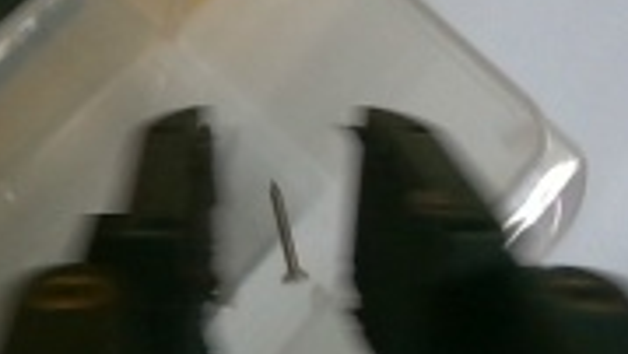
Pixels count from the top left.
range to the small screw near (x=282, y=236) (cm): 21
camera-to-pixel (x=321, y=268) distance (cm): 21
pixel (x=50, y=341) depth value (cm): 6
